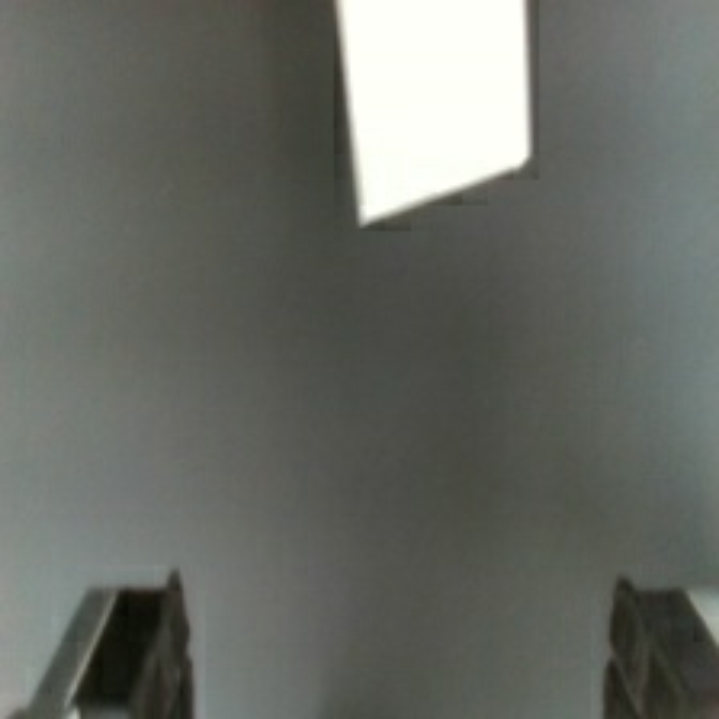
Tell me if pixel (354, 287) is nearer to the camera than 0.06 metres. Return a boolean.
false

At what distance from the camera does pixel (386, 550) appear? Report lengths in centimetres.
15.4

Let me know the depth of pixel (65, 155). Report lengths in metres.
0.138

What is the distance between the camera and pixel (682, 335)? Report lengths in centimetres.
13.7

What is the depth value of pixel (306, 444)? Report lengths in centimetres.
15.0

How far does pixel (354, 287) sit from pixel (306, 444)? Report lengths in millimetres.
31

